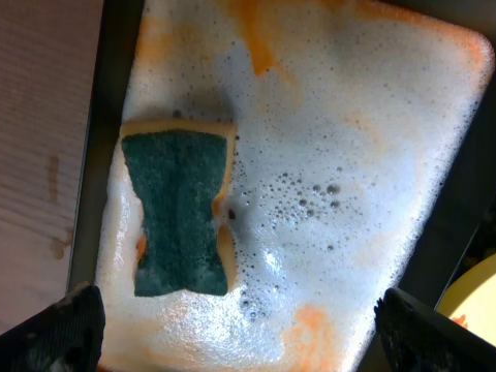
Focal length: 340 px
(1) Cropping away the half of the image with the part of the foamy pan at pixel x=374, y=123, which half would be kept, right or left?
Solution: left
(2) Of two statements, 'the foamy pan at pixel x=374, y=123 is left of the centre' and 'the foamy pan at pixel x=374, y=123 is right of the centre', which is true, the second or the first?
Solution: the second
